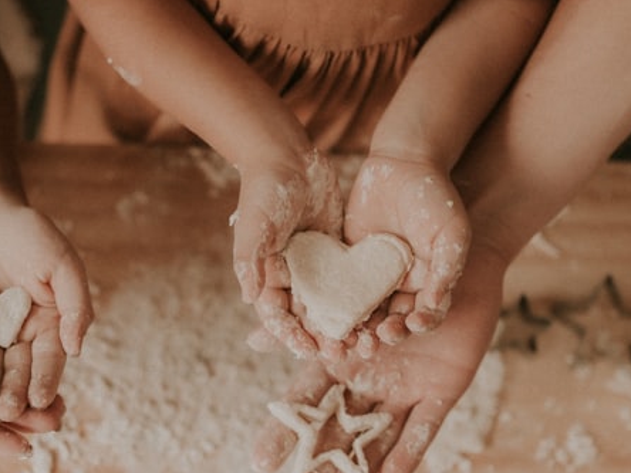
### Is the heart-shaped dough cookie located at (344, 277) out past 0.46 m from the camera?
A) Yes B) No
A

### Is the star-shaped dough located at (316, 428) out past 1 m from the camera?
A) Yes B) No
B

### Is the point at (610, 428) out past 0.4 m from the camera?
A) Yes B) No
A

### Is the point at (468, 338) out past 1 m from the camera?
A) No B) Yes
A

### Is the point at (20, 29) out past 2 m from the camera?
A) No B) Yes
A

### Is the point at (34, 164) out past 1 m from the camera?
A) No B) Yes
A

